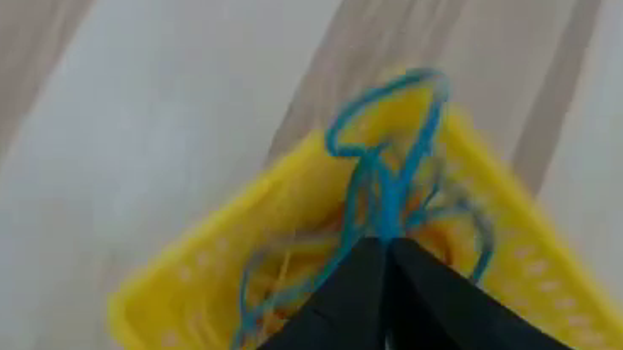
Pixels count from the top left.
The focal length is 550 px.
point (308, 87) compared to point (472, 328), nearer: point (472, 328)
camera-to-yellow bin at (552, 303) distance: 20.0cm
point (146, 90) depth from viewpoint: 21.6cm
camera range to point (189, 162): 21.3cm
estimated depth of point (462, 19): 22.7cm
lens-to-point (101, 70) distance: 21.6cm
